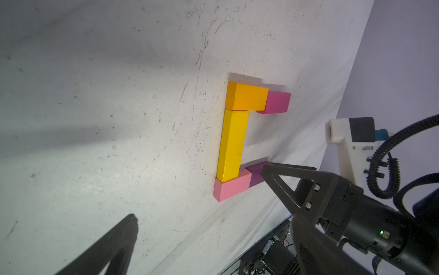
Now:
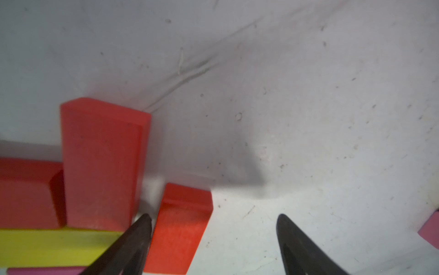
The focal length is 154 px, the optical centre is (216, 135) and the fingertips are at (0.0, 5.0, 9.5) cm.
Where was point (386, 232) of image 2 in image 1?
[188, 202]
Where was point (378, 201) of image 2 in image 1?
[165, 182]
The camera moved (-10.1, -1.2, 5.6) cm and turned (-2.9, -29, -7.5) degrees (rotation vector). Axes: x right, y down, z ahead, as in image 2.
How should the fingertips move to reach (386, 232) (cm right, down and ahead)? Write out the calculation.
Match in image 1: (188, 202)
Lens distortion: small
Without the rotation = (188, 202) rotated by (2.9, 29, 7.5) degrees = (259, 195)
Parallax in x = 259 - 386 = -127 px
Pixels from centre = 259 - 216 = 43 px
Depth = (focal length · move right - pixels from centre · move ahead) / parallax = (154 · (-10.1) - 43 · 5.6) / (-127) = (-1555.4 - 240.8) / (-127) = -1796.2 / (-127) = 14.1 cm
Right of the camera ≈ 15.7 cm
Down from the camera ≈ 8.2 cm
From the fingertips = (right, down, depth) - fingertips = (15.7, 8.2, 14.1) - (0.0, 5.0, 9.5) = (15.7, 3.2, 4.6) cm
Between the fingers? no
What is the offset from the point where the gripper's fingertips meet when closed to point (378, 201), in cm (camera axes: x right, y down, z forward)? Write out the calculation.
Match in image 1: (165, 182)
Lens distortion: small
Without the rotation = (165, 182) rotated by (2.9, 29, 7.5) degrees = (240, 170)
Parallax in x = 240 - 378 = -138 px
Pixels from centre = 240 - 216 = 24 px
Depth = (focal length · move right - pixels from centre · move ahead) / parallax = (154 · (-10.1) - 24 · 5.6) / (-138) = (-1555.4 - 134.4) / (-138) = -1689.8 / (-138) = 12.2 cm
Right of the camera ≈ 12.9 cm
Down from the camera ≈ 4.9 cm
From the fingertips = (right, down, depth) - fingertips = (12.9, 4.9, 12.2) - (0.0, 5.0, 9.5) = (12.9, -0.1, 2.7) cm
Between the fingers? no
